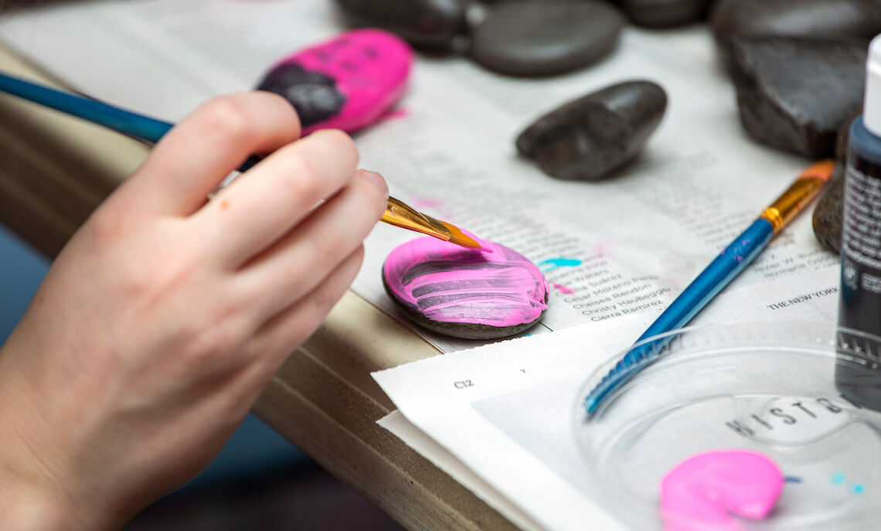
Prompt: How long is the dark gray stone at (595,131) at its longest point?
Response: Looks like 55 mm.

Prompt: What would you say the width of the paintbrush at (715,278) is?
Response: 8 mm, roughly.

Prompt: Which sits further from the lens, the paintbrush at (715,278) or the dark gray stone at (595,131)?
Response: That's the dark gray stone.

Prompt: What's the biggest dimension of the pink painted rock at (465,287)?
Response: around 51 mm

Prompt: Looking at this photo, what's the depth of the pink painted rock at (465,287)?
Response: 410 mm from the camera.

